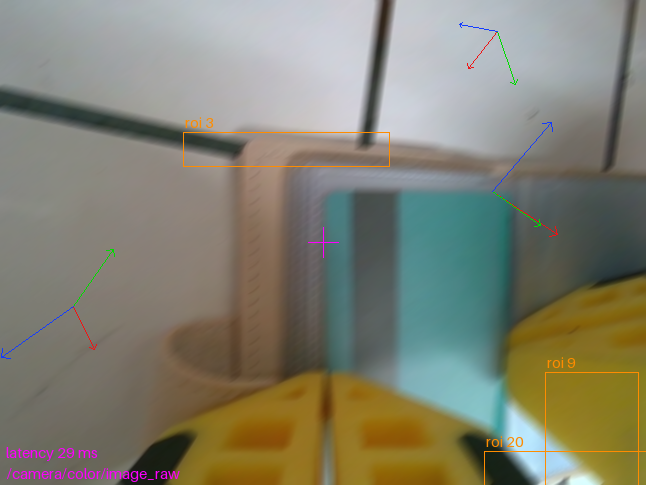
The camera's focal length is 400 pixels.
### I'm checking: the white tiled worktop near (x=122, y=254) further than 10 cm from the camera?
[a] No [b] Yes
a

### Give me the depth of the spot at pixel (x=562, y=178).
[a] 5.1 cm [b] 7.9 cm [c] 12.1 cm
c

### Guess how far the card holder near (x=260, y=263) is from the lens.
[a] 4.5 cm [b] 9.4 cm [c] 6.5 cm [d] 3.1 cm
b

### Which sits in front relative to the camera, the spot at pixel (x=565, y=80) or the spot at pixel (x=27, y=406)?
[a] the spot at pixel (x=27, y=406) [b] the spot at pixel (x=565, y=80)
a

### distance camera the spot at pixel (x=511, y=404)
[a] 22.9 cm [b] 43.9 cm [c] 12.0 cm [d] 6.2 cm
c

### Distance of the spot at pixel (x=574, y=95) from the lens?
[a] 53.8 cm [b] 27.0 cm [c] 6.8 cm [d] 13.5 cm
d

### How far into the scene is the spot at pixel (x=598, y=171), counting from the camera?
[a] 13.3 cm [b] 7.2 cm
a

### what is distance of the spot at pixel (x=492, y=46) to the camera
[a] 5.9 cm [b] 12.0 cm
b

